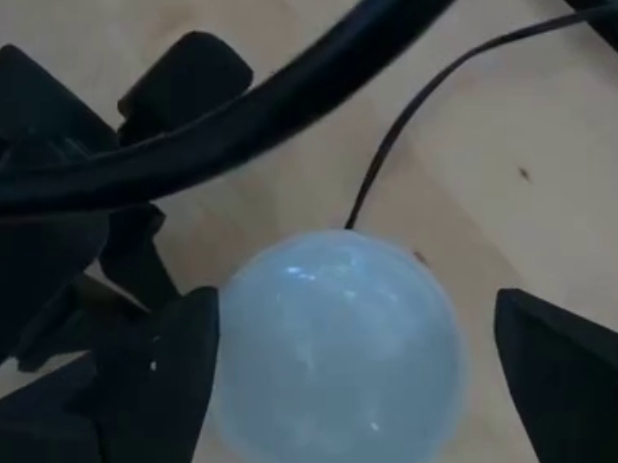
What's farther from the viewpoint: the point at (x=532, y=233) or the point at (x=550, y=361)?
the point at (x=532, y=233)
Is it the point at (x=155, y=362) or the point at (x=429, y=12) that's closer to the camera?
the point at (x=429, y=12)
what depth is the point at (x=216, y=87) at
I need it in inches.
~7.1 in
With the point at (x=108, y=380) as zero, what's the depth of the point at (x=36, y=155) (inches)?
~1.9 in
Give the 3D distance separating the point at (x=36, y=155) and the point at (x=532, y=233). I need it in inches.
~8.6 in
Tell me how far it is between the point at (x=429, y=12) and the point at (x=216, y=87). I need it in inches.
~5.5 in
